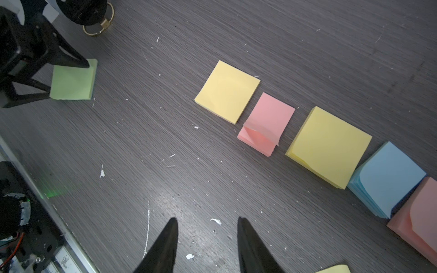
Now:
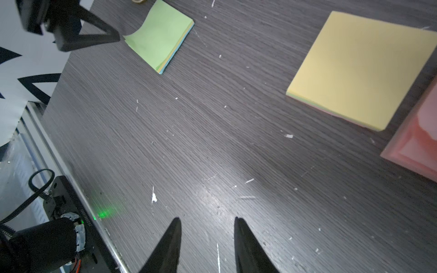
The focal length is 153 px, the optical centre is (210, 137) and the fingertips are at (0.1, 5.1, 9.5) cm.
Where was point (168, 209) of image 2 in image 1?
[113, 181]
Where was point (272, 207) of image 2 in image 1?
[184, 171]
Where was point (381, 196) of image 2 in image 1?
[236, 159]
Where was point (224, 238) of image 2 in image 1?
[153, 195]
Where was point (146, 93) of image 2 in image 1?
[102, 94]
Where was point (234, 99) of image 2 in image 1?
[166, 103]
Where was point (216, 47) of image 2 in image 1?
[157, 68]
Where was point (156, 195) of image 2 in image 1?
[104, 171]
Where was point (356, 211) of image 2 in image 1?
[226, 168]
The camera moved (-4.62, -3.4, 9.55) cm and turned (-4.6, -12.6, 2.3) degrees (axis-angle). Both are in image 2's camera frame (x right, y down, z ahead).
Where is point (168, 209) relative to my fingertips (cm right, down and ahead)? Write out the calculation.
Same point in image 1: (113, 181)
Lens distortion: small
With the camera's turn undone = (113, 181) rotated by (4.6, 12.6, -2.3) degrees = (158, 167)
Parallax in y = 167 - 209 = -42 px
Pixels from centre = 167 - 137 = 30 px
Depth = (focal length × move down - pixels from centre × move ahead) / parallax = (153 × (-3.4) - 30 × 9.55) / (-42) = (-520.2 - 286.5) / (-42) = -806.7 / (-42) = 19.2 cm
Right of the camera ≈ -5.3 cm
Down from the camera ≈ 8.4 cm
From the fingertips = (right, down, depth) - fingertips = (-5.3, 8.4, 19.2) - (0.1, 5.1, 9.5) = (-5.4, 3.3, 9.7) cm
If I closed now, would that point be between the fingertips? no
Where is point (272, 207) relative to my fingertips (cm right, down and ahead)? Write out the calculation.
Same point in image 1: (184, 171)
Lens distortion: small
With the camera's turn undone = (184, 171) rotated by (4.6, 12.6, -2.3) degrees = (219, 158)
Parallax in x = 219 - 272 = -53 px
Pixels from centre = 219 - 210 = 9 px
Depth = (focal length × move right - pixels from centre × move ahead) / parallax = (153 × (-4.62) - 9 × 9.55) / (-53) = (-706.86 - 85.95) / (-53) = -792.81 / (-53) = 15.0 cm
Right of the camera ≈ 6.1 cm
Down from the camera ≈ 6.4 cm
From the fingertips = (right, down, depth) - fingertips = (6.1, 6.4, 15.0) - (0.1, 5.1, 9.5) = (6.0, 1.3, 5.5) cm
If I closed now, would that point be between the fingertips? no
